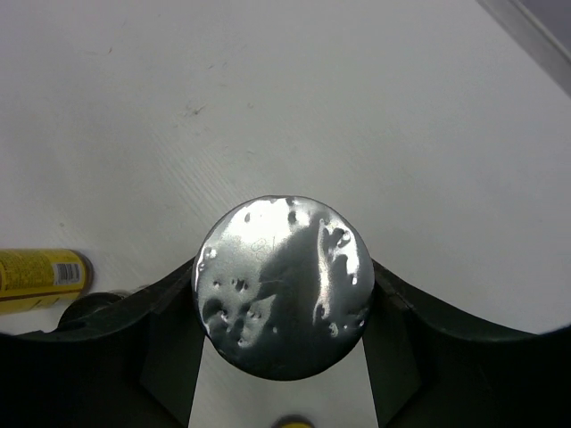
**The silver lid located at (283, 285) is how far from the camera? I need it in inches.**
4.2

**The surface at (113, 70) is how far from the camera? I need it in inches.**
12.0

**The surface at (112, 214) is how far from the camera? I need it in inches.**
11.3

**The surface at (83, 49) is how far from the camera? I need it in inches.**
12.0

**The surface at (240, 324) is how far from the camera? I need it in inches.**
4.1

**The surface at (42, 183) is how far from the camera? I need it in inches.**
11.3

